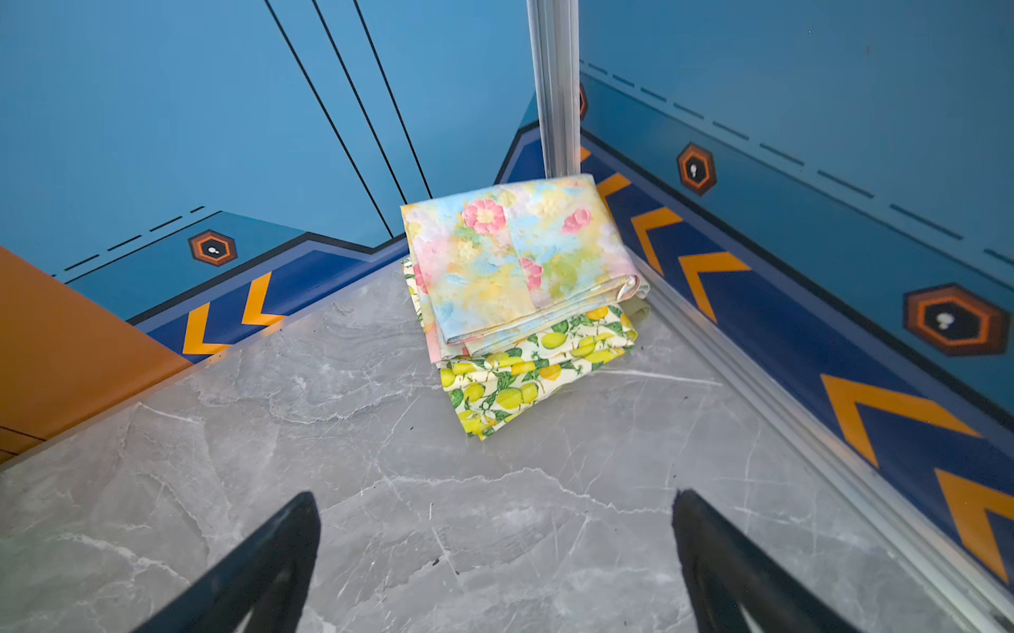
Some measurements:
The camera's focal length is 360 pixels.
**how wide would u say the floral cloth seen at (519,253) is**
20.7 centimeters.

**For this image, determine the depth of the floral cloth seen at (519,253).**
37.8 centimeters.

